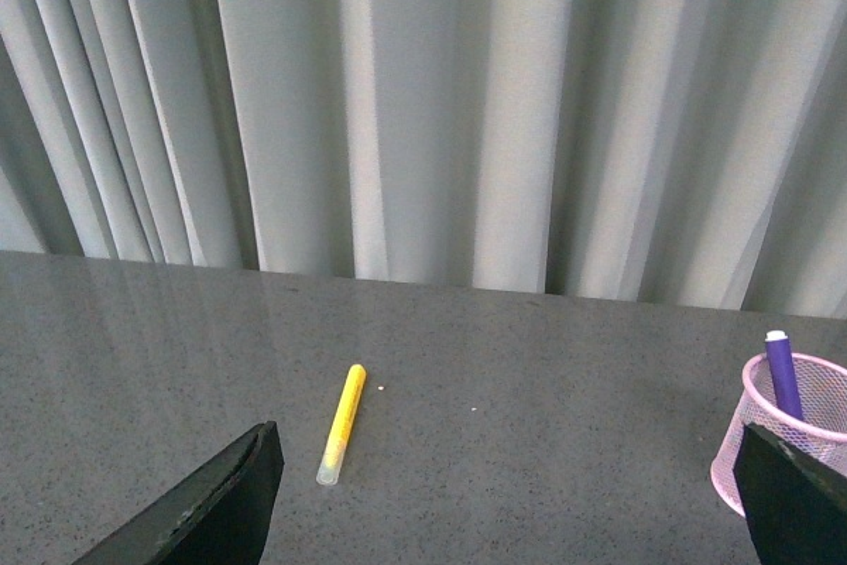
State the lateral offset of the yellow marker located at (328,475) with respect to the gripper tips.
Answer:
Maybe 99 mm to the left.
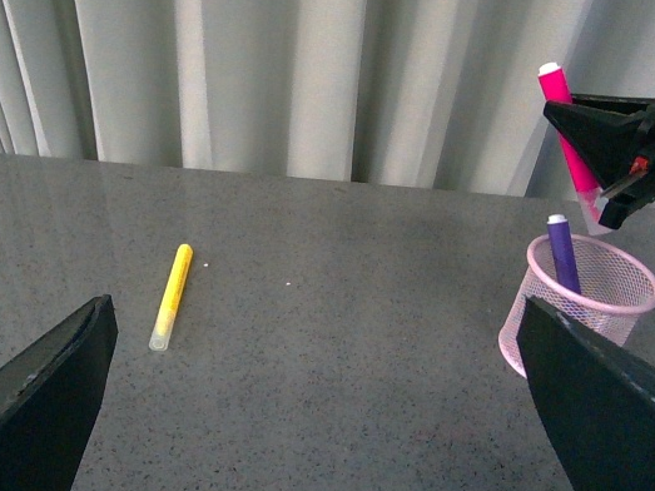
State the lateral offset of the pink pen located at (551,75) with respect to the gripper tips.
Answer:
Maybe 175 mm to the right.
